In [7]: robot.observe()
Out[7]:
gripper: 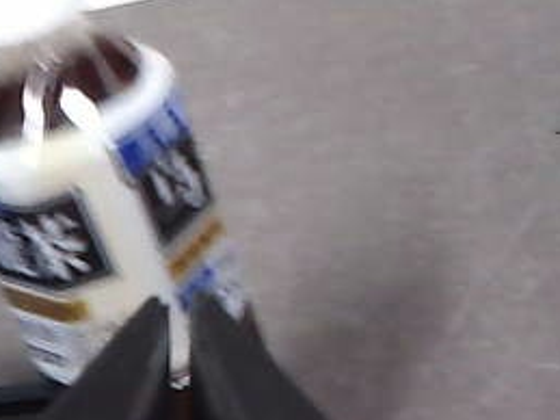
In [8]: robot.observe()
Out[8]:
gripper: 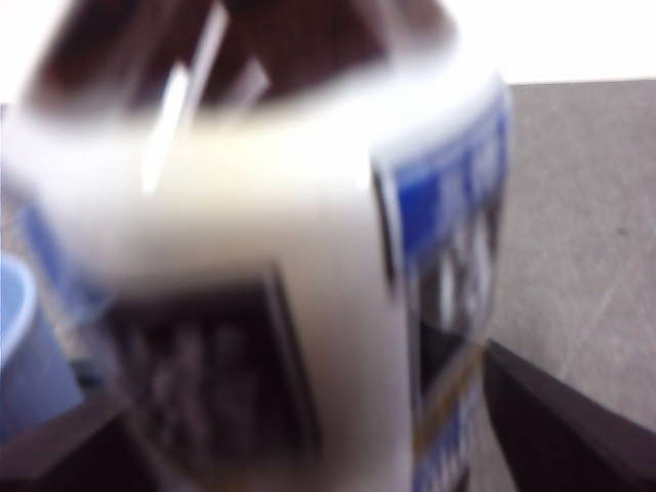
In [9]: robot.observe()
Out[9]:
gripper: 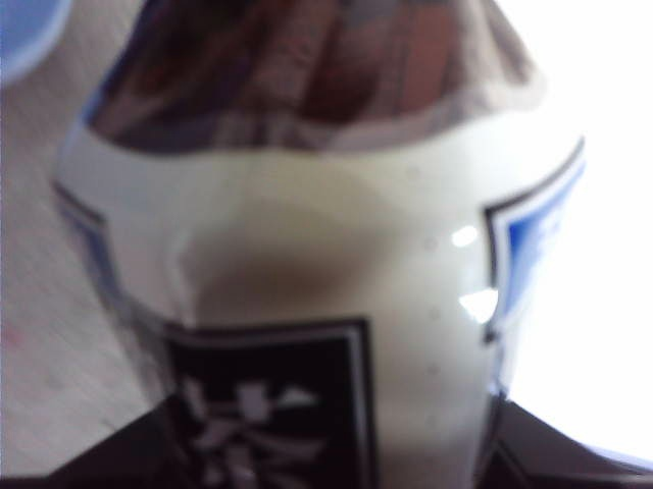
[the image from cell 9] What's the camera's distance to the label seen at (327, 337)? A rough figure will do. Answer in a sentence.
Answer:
The label seen at (327, 337) lies at roughly 15cm from the camera.
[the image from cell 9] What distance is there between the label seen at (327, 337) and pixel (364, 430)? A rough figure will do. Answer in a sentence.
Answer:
In the real scene, the label seen at (327, 337) and pixel (364, 430) are separated by 4cm, point to point.
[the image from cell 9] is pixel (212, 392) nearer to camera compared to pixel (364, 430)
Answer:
yes
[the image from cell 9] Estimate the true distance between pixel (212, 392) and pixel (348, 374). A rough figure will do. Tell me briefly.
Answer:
The distance of pixel (212, 392) from pixel (348, 374) is about 6cm.
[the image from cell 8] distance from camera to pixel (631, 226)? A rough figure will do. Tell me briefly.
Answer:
In camera coordinates, pixel (631, 226) has a depth of 28cm.
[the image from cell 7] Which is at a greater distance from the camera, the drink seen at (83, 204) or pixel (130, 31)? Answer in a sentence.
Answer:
Comparing the drink seen at (83, 204) with pixel (130, 31), the object at greater depth is pixel (130, 31).
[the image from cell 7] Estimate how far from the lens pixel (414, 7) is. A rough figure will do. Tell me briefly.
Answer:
The camera sees pixel (414, 7) at a depth of 59cm.
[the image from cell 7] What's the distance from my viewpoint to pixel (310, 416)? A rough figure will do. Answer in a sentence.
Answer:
From where the picture was taken, pixel (310, 416) is about 9cm away.
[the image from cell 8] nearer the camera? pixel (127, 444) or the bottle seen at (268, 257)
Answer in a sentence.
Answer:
Out of pixel (127, 444) and the bottle seen at (268, 257), closest to the camera is the bottle seen at (268, 257).
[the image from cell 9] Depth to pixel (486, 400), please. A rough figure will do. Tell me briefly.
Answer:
In camera coordinates, pixel (486, 400) has a depth of 9cm.
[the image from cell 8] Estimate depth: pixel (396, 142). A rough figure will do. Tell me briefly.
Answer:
Pixel (396, 142) sits 15cm from the camera.
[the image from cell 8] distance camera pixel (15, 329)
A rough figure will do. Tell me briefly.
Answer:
Pixel (15, 329) appears at a camera distance of 11cm.
